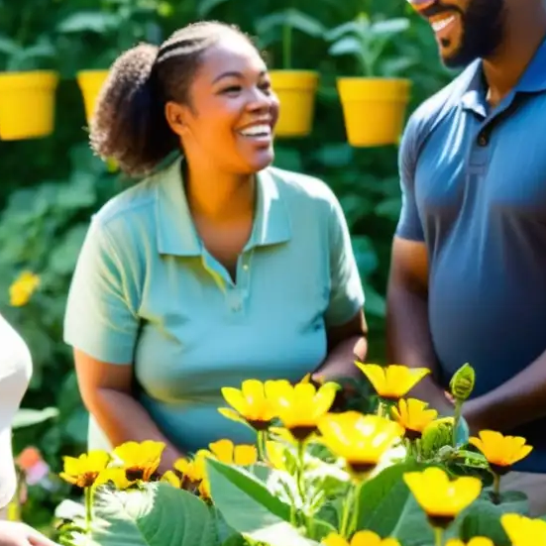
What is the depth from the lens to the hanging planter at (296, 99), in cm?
351.6
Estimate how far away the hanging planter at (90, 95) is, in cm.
362.5
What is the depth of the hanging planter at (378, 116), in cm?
348.8
